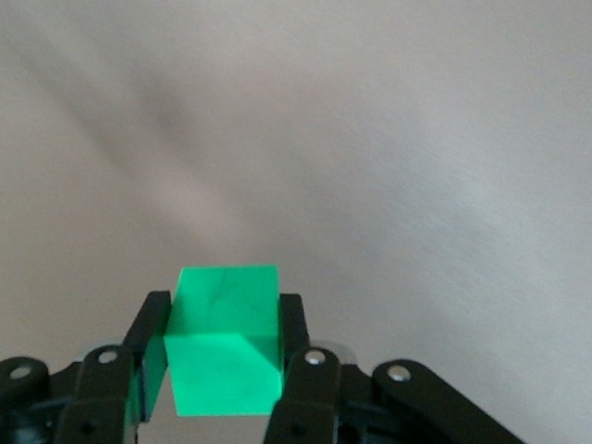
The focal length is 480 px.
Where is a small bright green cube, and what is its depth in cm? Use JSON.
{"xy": [223, 324], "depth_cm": 13.6}
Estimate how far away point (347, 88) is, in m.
0.222
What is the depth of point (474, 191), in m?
0.237
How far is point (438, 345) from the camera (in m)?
0.268
